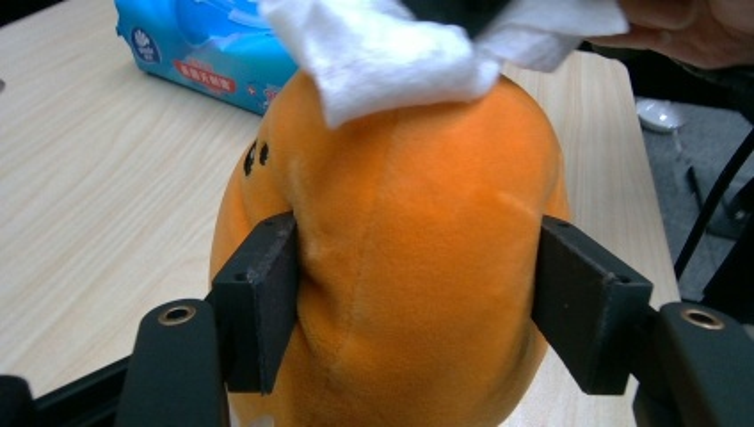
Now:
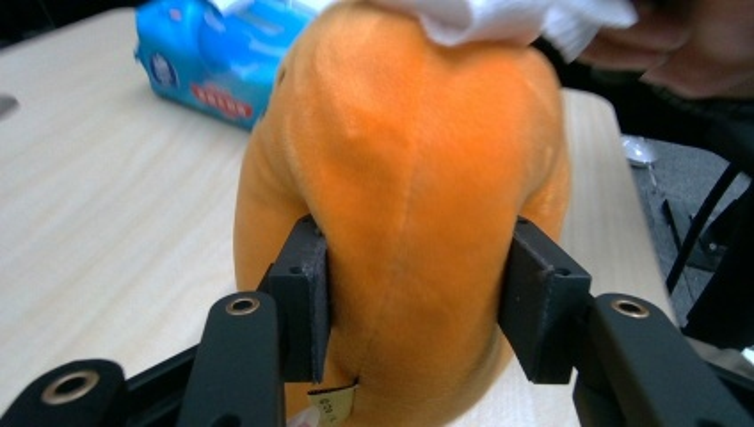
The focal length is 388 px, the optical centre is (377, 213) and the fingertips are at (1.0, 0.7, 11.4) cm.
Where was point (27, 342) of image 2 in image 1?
[7, 328]
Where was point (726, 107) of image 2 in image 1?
[744, 76]
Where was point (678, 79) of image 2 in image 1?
[690, 51]
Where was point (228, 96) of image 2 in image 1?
[210, 71]
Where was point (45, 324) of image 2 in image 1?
[25, 310]
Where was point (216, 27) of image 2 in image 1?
[194, 0]
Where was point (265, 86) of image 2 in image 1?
[245, 59]
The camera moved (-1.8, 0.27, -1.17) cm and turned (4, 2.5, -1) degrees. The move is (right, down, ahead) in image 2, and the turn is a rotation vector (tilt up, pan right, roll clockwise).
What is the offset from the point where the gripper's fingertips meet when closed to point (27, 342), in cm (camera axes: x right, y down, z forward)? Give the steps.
Same point in image 1: (7, 328)
Lens distortion: small
Corrected for the turn = (7, 328) rotated by (-4, -2.5, 1) degrees = (-39, 357)
Disparity in x = -39 - 27 = -66 px
Pixels from centre = -39 - 377 = -416 px
Depth = (focal length · move right - pixels from centre · move ahead) / disparity = (388 · (-1.8) - (-416) · (-1.17)) / (-66) = (-698.4 - 486.72) / (-66) = -1185.12 / (-66) = 18.0 cm
Right of the camera ≈ -16.4 cm
Down from the camera ≈ 6.0 cm
Offset = (right, down, depth) - fingertips = (-16.4, 6.0, 18.0) - (1.0, 0.7, 11.4) = (-17.4, 5.3, 6.6) cm
Would closing now pinch that exact spot? no
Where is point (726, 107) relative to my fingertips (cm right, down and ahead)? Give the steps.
Same point in image 1: (744, 76)
Lens distortion: too large to triangulate
Depth ≈ 19.5 cm
Right of the camera ≈ 17.8 cm
Down from the camera ≈ -5.4 cm
Offset = (right, down, depth) - fingertips = (17.8, -5.4, 19.5) - (1.0, 0.7, 11.4) = (16.8, -6.1, 8.1) cm
Would closing now pinch that exact spot? no
